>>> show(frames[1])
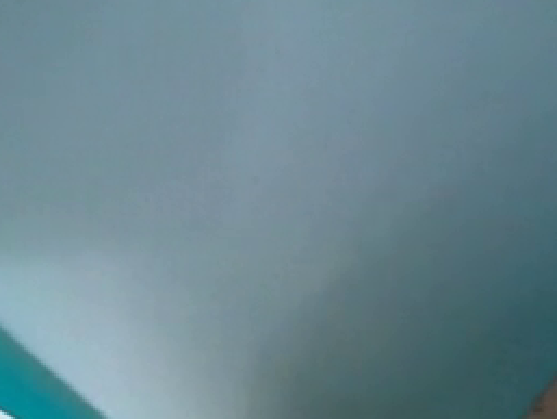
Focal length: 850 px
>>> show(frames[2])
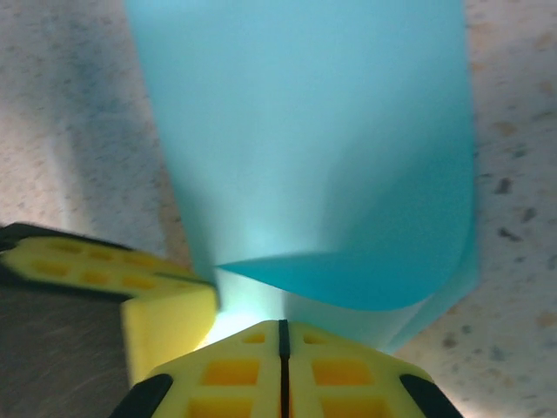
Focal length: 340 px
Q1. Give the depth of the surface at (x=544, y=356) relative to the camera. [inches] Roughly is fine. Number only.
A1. 3

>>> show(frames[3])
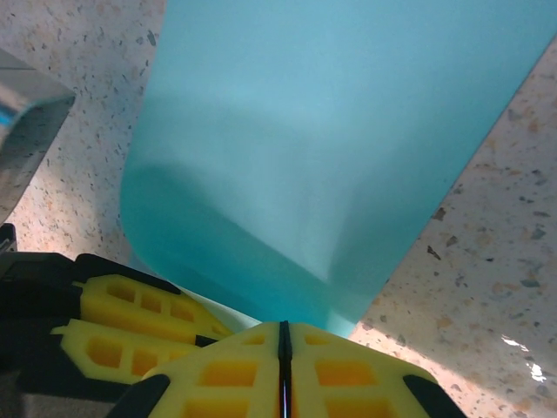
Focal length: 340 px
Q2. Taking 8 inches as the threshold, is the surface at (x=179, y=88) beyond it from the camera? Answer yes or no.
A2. No

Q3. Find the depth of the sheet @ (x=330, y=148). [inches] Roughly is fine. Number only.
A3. 4

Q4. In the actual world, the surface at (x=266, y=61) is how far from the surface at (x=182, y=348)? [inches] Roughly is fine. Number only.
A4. 4

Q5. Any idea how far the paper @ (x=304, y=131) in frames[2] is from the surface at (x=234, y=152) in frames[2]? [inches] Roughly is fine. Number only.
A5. 1

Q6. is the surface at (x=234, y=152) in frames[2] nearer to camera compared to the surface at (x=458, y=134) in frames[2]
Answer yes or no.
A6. No

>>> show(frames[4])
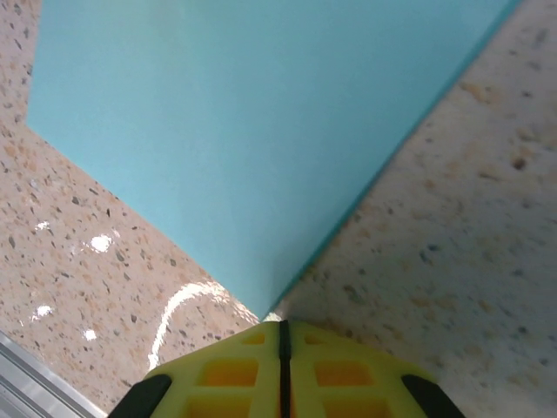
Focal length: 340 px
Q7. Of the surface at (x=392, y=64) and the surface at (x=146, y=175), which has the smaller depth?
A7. surface at (x=392, y=64)

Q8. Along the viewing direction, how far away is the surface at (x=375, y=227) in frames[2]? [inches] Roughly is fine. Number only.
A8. 3

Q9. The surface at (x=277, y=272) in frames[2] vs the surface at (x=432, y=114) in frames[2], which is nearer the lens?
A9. surface at (x=432, y=114) in frames[2]

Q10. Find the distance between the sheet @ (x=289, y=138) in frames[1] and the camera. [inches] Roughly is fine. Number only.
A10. 3

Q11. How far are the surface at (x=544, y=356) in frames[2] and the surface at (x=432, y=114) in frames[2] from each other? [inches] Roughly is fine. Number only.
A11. 2

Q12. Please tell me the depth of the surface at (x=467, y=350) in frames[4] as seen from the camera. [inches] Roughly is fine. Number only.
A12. 3

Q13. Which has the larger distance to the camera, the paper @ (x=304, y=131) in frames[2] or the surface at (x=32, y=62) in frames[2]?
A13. surface at (x=32, y=62) in frames[2]

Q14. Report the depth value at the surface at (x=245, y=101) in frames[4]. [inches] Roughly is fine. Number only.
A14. 3

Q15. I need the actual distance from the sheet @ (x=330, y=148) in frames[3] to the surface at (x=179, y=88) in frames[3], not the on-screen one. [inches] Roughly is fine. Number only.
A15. 2

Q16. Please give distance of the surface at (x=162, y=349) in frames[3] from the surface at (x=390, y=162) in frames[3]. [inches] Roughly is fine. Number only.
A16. 3

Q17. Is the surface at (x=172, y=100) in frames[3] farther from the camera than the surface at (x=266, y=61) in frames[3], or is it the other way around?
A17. surface at (x=172, y=100) in frames[3]

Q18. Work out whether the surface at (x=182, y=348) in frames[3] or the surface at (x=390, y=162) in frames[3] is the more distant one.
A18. surface at (x=182, y=348) in frames[3]

